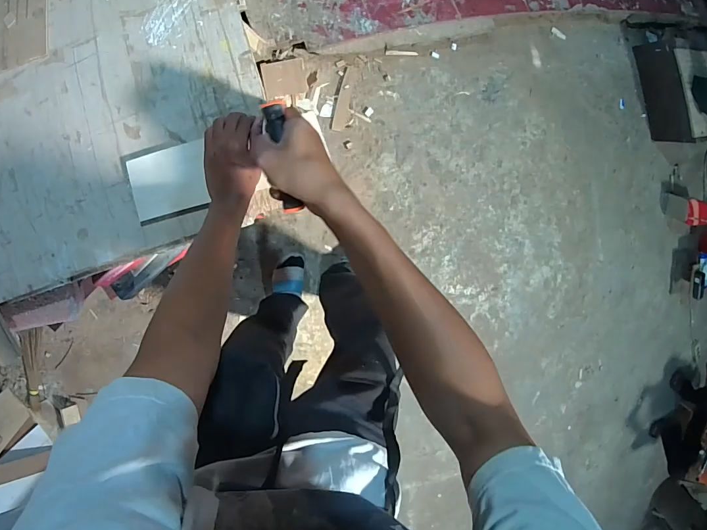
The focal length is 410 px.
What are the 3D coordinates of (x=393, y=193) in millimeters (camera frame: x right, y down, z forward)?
(138, -242, 1358)

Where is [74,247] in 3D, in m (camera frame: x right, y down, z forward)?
(-0.456, -0.030, 0.553)

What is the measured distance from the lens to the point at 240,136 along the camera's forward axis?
0.516m

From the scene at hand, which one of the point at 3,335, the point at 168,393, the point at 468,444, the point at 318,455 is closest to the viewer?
the point at 168,393

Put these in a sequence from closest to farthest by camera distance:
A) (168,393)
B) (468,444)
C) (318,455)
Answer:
1. (168,393)
2. (468,444)
3. (318,455)

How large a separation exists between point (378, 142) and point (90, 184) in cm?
95.6

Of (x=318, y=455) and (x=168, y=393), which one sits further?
(x=318, y=455)

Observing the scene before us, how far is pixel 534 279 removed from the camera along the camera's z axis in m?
1.524

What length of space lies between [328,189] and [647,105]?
1921 millimetres

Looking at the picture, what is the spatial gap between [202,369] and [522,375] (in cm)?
163.5

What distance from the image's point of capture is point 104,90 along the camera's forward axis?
51.2 cm

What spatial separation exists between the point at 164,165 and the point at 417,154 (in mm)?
964

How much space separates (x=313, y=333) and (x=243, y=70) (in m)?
1.011

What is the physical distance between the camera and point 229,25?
52.8 centimetres

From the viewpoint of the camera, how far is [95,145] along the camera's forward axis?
0.526 m

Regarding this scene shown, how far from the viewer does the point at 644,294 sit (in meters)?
1.685

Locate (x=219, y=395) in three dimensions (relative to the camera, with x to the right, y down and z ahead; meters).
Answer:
(-0.177, 0.178, 0.508)

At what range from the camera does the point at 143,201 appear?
0.549 m

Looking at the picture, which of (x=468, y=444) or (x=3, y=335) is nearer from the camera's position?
(x=468, y=444)

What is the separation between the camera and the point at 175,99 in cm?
54.1

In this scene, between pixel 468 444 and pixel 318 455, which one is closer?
pixel 468 444

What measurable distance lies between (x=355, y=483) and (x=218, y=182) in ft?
1.441

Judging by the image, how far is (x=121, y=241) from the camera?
57.4 centimetres
